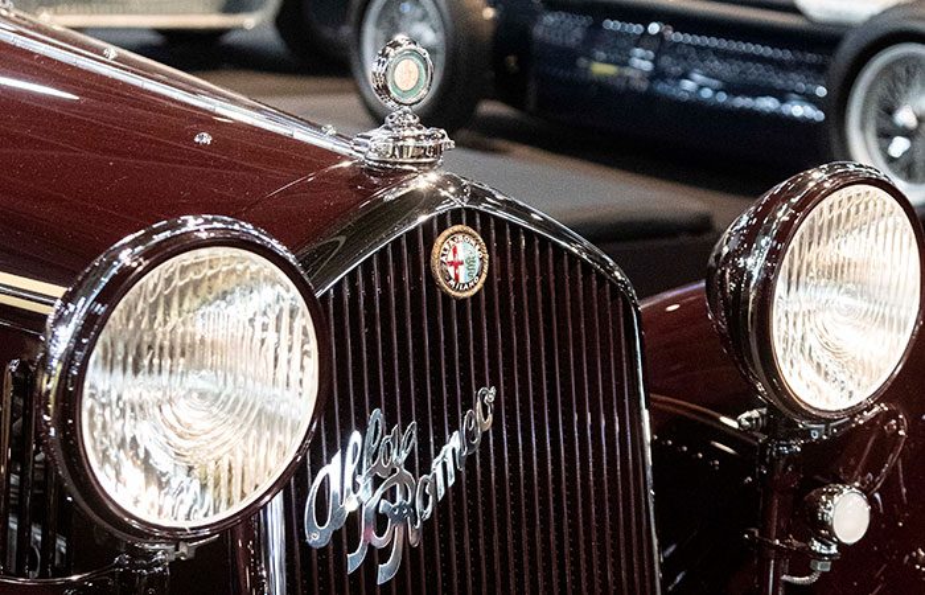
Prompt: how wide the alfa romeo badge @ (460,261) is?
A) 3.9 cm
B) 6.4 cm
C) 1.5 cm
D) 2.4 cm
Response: B) 6.4 cm

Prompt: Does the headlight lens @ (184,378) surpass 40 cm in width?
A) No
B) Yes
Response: A) No

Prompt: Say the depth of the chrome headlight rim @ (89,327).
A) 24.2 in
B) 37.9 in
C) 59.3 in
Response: C) 59.3 in

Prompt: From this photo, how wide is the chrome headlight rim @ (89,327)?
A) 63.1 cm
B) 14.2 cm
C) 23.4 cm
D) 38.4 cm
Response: C) 23.4 cm

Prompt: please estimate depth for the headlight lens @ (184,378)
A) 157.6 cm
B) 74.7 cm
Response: A) 157.6 cm

